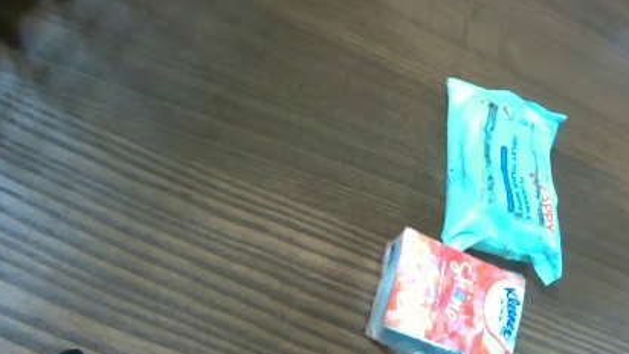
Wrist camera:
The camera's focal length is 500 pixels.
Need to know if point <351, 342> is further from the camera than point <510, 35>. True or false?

false

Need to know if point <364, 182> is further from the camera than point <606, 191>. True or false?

false

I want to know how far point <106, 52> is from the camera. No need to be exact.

276 mm

